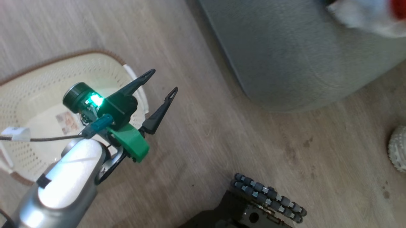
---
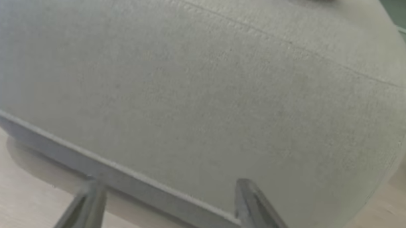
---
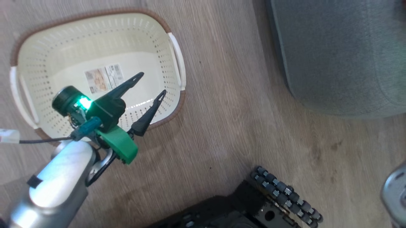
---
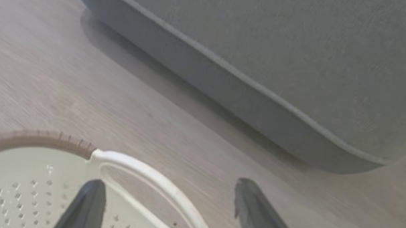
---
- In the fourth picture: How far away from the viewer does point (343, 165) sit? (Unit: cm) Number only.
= 47.9
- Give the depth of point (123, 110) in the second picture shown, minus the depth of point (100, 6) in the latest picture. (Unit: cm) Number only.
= -11.9
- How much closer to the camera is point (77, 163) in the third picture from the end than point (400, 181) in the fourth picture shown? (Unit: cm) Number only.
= 15.5
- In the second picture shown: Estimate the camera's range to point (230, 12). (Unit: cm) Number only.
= 35.3
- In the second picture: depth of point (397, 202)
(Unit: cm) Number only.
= 77.4
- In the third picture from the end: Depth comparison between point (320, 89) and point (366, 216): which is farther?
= point (366, 216)
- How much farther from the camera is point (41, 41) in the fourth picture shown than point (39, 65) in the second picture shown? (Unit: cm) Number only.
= 12.8
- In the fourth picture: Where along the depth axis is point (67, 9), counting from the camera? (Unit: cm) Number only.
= 60.7
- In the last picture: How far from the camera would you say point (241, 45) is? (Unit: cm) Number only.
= 43.1
